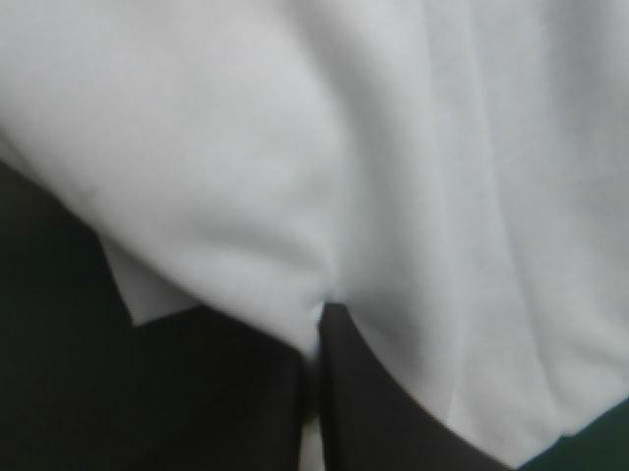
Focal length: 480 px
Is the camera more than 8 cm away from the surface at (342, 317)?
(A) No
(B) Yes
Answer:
(B) Yes
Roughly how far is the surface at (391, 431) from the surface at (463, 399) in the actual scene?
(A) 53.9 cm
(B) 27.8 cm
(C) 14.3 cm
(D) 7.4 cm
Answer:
(D) 7.4 cm
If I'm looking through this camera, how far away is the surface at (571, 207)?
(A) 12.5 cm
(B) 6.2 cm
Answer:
(A) 12.5 cm
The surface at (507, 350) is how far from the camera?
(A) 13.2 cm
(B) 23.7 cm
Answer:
(A) 13.2 cm
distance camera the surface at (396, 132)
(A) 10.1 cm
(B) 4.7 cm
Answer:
(A) 10.1 cm
